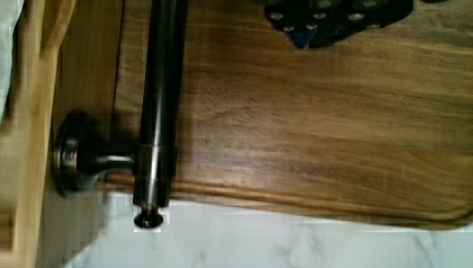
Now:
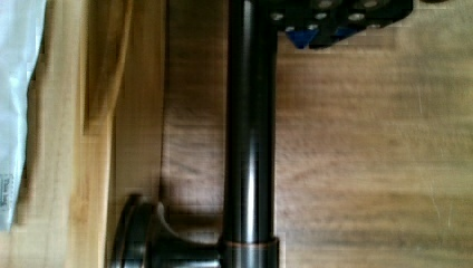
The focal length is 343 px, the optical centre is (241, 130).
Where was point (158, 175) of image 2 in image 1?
[111, 107]
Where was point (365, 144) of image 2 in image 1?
[271, 94]
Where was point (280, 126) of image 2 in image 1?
[207, 76]
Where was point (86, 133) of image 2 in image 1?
[41, 59]
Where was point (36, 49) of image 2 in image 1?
[18, 3]
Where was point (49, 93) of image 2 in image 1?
[29, 37]
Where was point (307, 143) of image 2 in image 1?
[227, 90]
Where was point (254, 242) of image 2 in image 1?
[158, 145]
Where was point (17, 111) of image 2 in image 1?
[4, 48]
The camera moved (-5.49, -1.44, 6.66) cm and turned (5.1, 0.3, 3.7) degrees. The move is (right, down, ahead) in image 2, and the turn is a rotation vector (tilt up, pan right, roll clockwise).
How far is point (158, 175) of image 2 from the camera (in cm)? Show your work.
Same point in image 1: (111, 107)
Lens distortion: small
With the camera's turn undone = (111, 107) rotated by (-5.1, -0.3, -3.7) degrees = (109, 146)
Disparity in x = 109 - 158 = -49 px
Pixels from centre = 109 - 241 = -132 px
Depth = (focal length · move right - pixels from centre · move ahead) / disparity = (343 · (-5.49) - (-132) · 6.66) / (-49) = (-1883.07 - (-879.12)) / (-49) = -1003.95 / (-49) = 20.5 cm
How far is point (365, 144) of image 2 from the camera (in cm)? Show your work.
Same point in image 1: (271, 94)
Lens distortion: small
With the camera's turn undone = (271, 94) rotated by (-5.1, -0.3, -3.7) degrees = (268, 123)
Disparity in x = 268 - 365 = -97 px
Pixels from centre = 268 - 241 = 27 px
Depth = (focal length · move right - pixels from centre · move ahead) / disparity = (343 · (-5.49) - 27 · 6.66) / (-97) = (-1883.07 - 179.82) / (-97) = -2062.89 / (-97) = 21.3 cm
